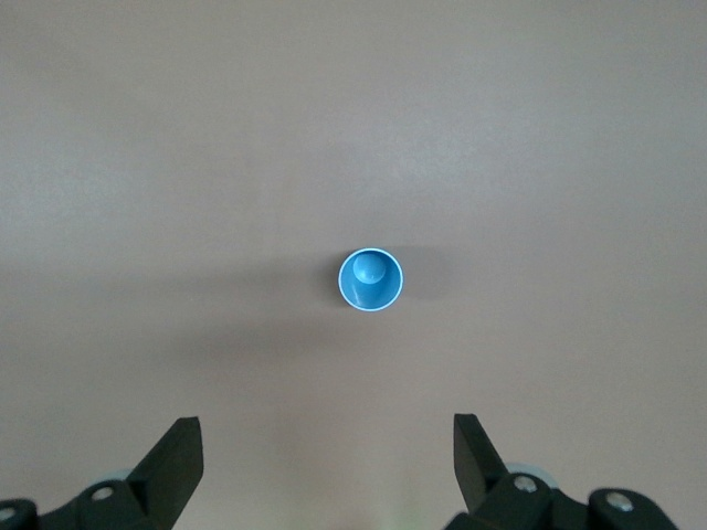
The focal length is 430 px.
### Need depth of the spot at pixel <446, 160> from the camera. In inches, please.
Around 23.8 in.

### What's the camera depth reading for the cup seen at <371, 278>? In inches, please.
It's 24.4 in away.

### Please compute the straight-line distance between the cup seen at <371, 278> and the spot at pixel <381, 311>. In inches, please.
It comes to 2.2 in.

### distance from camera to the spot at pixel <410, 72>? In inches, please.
The camera is 23.1 in from the spot at pixel <410, 72>.

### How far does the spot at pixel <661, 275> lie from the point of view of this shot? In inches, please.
Roughly 24.3 in from the viewpoint.

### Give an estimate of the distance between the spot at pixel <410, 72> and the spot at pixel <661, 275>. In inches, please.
About 18.3 in.

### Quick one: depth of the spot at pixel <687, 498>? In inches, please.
Somewhere near 26.3 in.

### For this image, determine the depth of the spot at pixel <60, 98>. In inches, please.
Estimated at 23.9 in.

